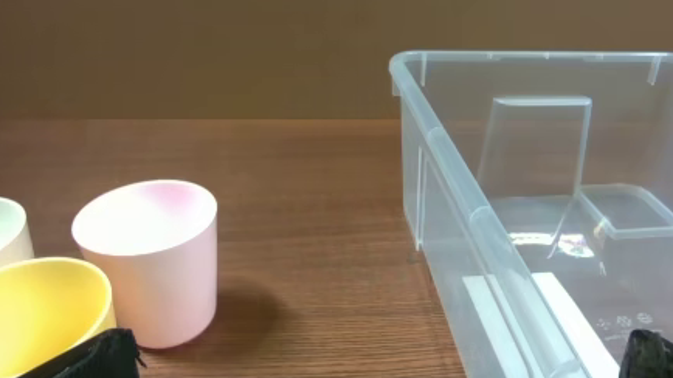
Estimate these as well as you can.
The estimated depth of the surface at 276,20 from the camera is 56 centimeters.
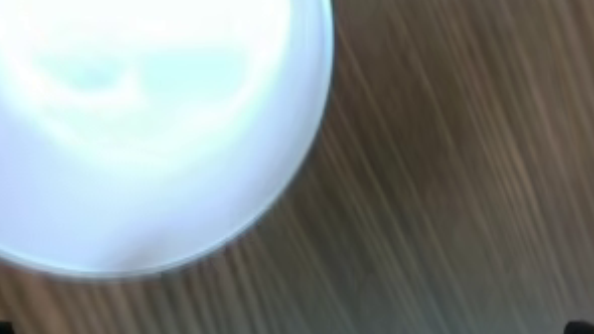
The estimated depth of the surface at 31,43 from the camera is 19 centimeters.
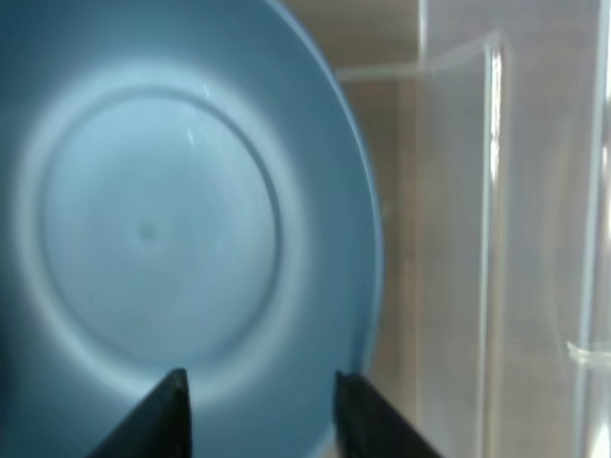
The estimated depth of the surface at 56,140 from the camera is 20 centimeters.
